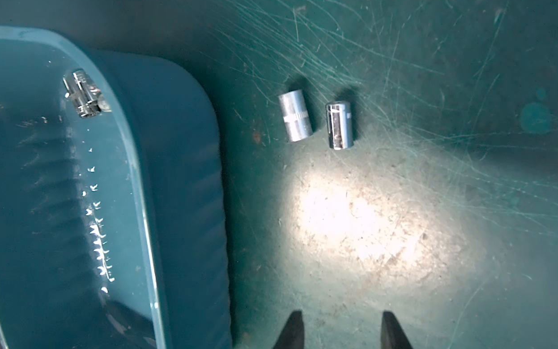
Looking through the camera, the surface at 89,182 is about 26.6 cm away.
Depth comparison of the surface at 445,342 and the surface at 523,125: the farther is the surface at 445,342.
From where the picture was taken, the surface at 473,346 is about 14.3 cm away.
